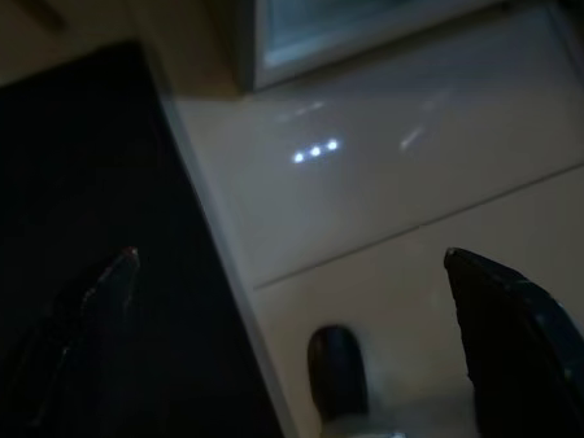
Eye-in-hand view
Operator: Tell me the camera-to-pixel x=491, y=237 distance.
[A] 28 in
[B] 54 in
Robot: A
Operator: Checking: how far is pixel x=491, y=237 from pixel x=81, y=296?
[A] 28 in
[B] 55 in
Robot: A
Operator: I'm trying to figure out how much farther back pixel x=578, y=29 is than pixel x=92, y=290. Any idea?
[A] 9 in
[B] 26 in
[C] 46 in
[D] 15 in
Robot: B
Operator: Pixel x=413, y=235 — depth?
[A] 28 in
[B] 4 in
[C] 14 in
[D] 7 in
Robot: A
